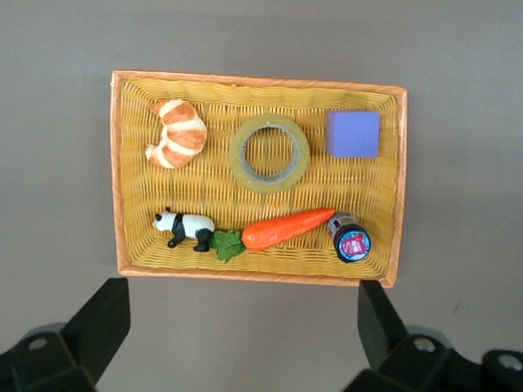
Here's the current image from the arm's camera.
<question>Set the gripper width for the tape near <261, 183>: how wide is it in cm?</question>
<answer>10.9 centimeters</answer>
